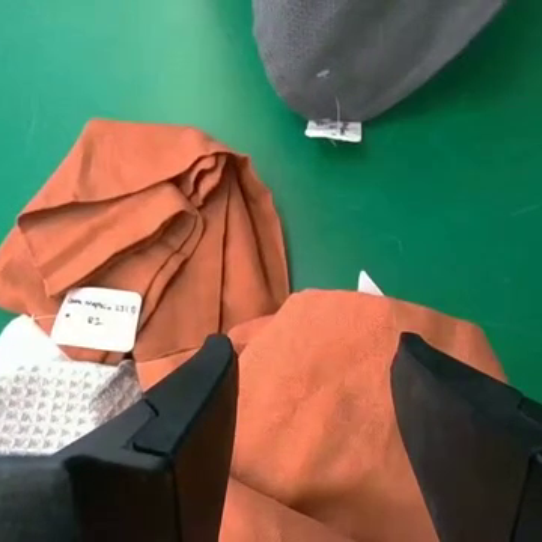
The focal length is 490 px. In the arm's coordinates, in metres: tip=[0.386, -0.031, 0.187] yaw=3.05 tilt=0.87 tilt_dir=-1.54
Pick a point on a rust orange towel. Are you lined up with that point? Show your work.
Rust orange towel: at (339, 375)
Going straight down, the gripper lands at: (328, 435)
Gap right in the image: about 0.006 m
Gap up in the image: about 0.022 m
Image right, in the arm's axes = (cos(yaw), sin(yaw)) = (cos(3.05), sin(3.05)) = (-0.996, 0.091)
Image up, in the arm's axes = (-sin(yaw), cos(yaw)) = (-0.091, -0.996)
Move = gap right * image right + gap up * image up = 0.006 * (-0.996, 0.091) + 0.022 * (-0.091, -0.996) = (-0.008, -0.021) m
Target = tip + move = (0.386, -0.031) + (-0.008, -0.021) = (0.378, -0.052) m
Distance to move = sqrt((-0.008)^2 + (-0.021)^2) = 0.022 m
Lined up (within 0.02 m)? 0.022 >= 0.02, so no
